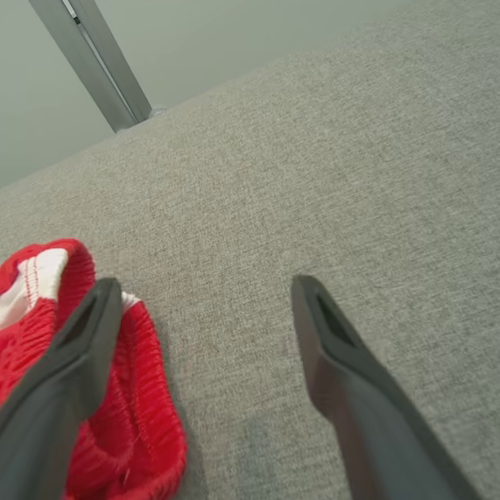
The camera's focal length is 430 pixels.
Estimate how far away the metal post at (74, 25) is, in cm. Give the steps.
Actual span ≈ 6.7 cm
Endpoints: (54, 39), (99, 10)
Span in the image = √((99 − 54)² + (39 − 10)²) = 54 px
Depth = focal length × actual span / span in the image = 430 × 6.7 / 54 = 53.4 cm
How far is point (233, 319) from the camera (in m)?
0.168
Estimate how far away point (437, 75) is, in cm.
22.2
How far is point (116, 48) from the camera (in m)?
0.553
